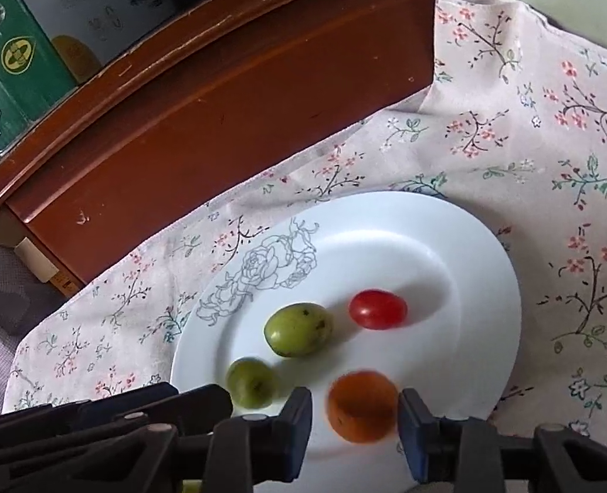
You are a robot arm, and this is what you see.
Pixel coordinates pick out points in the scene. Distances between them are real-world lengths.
<question>Distance of the spot at pixel (227, 357) relative to the spot at pixel (92, 284)?</question>
<answer>Around 0.238 m</answer>
<question>Distance of the spot at pixel (411, 331) relative to the spot at pixel (259, 439)?</question>
<answer>Around 0.135 m</answer>
<question>Distance of the spot at pixel (125, 143) relative to the spot at pixel (299, 143)?</question>
<answer>Around 0.148 m</answer>
